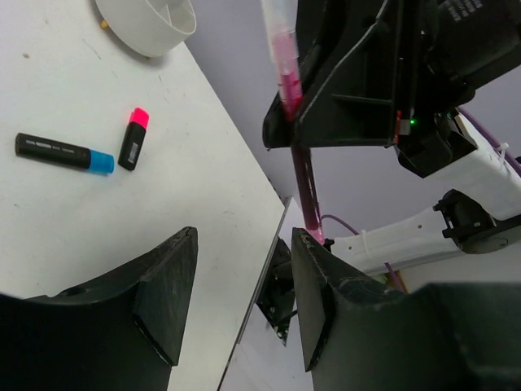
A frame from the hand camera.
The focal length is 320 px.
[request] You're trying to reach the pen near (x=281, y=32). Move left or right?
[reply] Right
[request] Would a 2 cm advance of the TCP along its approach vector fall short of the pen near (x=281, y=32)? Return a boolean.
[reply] True
